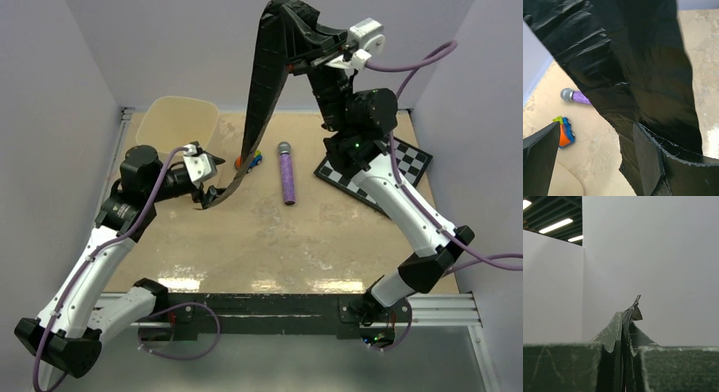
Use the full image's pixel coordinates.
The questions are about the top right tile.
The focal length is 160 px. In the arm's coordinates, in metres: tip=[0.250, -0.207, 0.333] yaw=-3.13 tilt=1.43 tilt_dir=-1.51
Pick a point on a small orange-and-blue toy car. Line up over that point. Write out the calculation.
Small orange-and-blue toy car: pixel (564, 132)
Where the gripper would land: (639, 174)
Error right in the image ≈ -0.204 m
Error up in the image ≈ 0.119 m
Image right, in the arm's axes = (cos(yaw), sin(yaw)) = (cos(-3.13), sin(-3.13)) = (-1.000, -0.012)
Image up, in the arm's axes = (-sin(yaw), cos(yaw)) = (0.012, -1.000)
Move = error right * image right + error up * image up = -0.204 * (-1.000, -0.012) + 0.119 * (0.012, -1.000) = (0.205, -0.117) m
Goal = tip + move = (0.250, -0.207) + (0.205, -0.117) = (0.455, -0.324) m
Distance to move = sqrt(0.205^2 + (-0.117)^2) = 0.236 m
Already lined up (within 0.02 m)? 0.236 >= 0.02, so no
